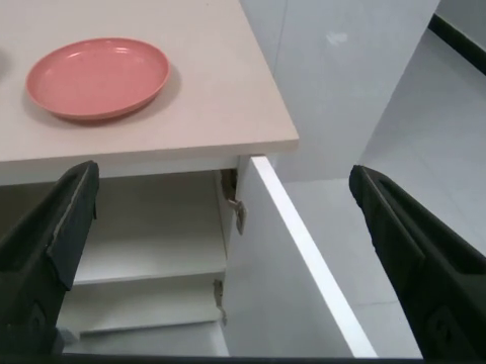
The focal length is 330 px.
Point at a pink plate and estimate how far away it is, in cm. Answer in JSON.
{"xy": [98, 79], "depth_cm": 41.4}
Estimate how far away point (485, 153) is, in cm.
139.2
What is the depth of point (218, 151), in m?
0.343
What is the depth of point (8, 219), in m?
0.659
